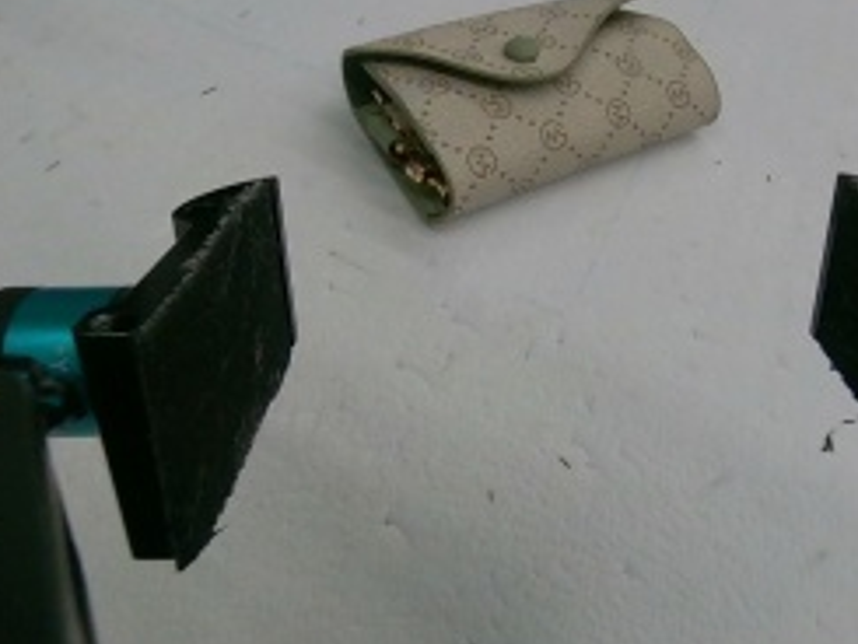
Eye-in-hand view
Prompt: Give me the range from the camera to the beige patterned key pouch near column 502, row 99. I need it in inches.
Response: 8.3 in.

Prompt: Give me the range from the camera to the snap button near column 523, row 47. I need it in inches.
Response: 8.6 in.

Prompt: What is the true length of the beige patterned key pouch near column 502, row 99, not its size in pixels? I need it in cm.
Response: 10.4 cm.

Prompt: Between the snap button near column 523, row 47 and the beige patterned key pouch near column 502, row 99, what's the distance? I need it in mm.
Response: 18 mm.

